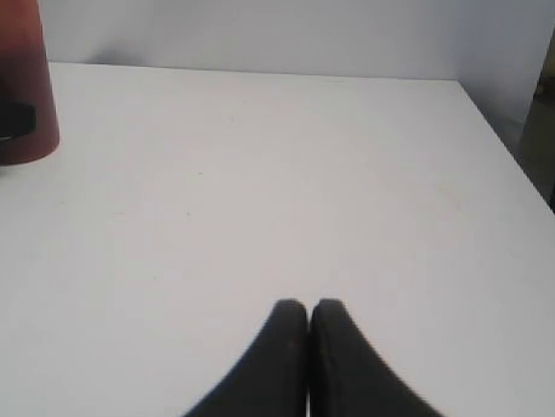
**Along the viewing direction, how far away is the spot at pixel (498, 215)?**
About 19.6 inches

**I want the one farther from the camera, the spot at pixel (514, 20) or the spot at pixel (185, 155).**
The spot at pixel (514, 20)

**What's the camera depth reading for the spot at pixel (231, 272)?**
About 16.4 inches

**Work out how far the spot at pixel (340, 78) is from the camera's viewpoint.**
About 28.9 inches

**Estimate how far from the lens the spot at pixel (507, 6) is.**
About 27.2 inches

